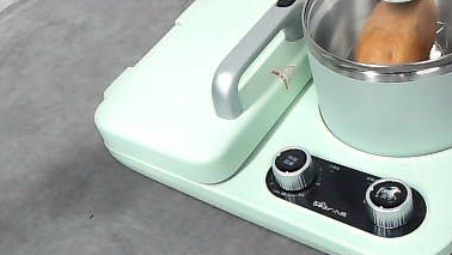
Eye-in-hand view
Question: Which side of the orange-brown potato would you tap to send it toward the middle of the picture, left or right?
[A] right
[B] left
Answer: [A] right

Question: If the orange-brown potato were nudged toward the picture's centre line, which way would it travel, left or right?
[A] right
[B] left
Answer: [B] left

Question: Reading the picture downward from its upper edge, which comes last, the knob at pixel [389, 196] or the orange-brown potato?
[A] the orange-brown potato
[B] the knob
Answer: [B] the knob

Question: Suppose someone pokes the knob so it slides right in the picture; does it go away from the centre or toward the centre of the frame?
[A] toward the centre
[B] away from the centre
Answer: [B] away from the centre

